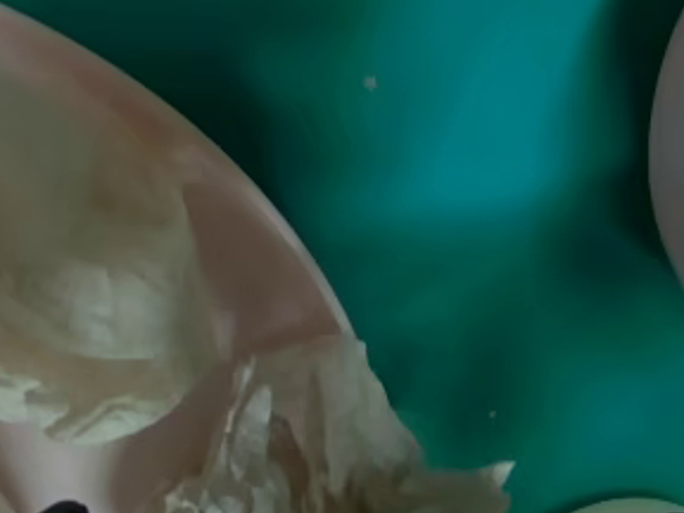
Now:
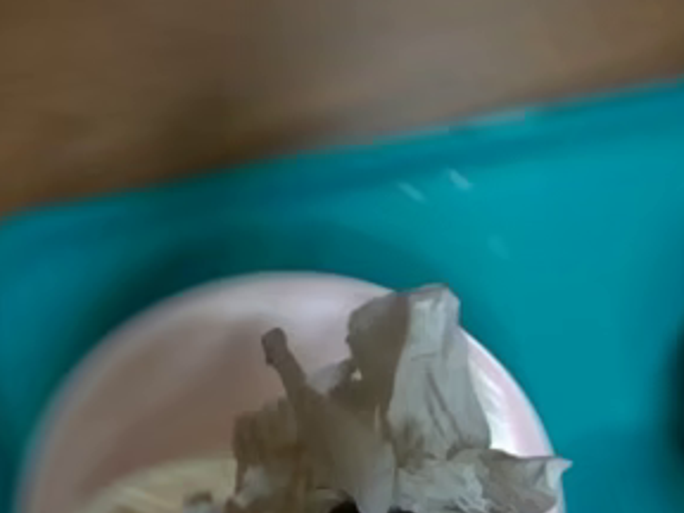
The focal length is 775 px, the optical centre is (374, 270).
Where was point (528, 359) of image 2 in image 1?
[273, 89]
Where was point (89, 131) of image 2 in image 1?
out of view
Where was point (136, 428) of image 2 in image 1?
out of view
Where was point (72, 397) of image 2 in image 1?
out of view
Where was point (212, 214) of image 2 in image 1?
out of view
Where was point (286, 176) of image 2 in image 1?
out of view
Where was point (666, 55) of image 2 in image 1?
out of view
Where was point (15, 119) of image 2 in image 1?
out of view
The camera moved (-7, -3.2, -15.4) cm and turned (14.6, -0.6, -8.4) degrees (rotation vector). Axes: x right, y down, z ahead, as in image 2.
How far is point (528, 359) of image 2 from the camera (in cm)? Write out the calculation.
Same point in image 1: (273, 89)
Lens distortion: small
Corrected for the turn = (273, 89) rotated by (-14.6, 0.6, 8.4) degrees = (296, 277)
Shift in x = 296 − 528 = -232 px
Pixels from centre = 296 − 374 = -78 px
Depth = (focal length × move right − pixels from centre × move ahead) ÷ shift = (775 × (-7) − (-78) × (-15.4)) ÷ (-232) = (-5425 − 1201.2) ÷ (-232) = -6626.2 ÷ (-232) = 28.6 cm
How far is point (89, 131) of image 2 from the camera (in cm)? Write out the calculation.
Same point in image 1: out of view, so can't triangulate
Estimated depth ≈ 26.4 cm
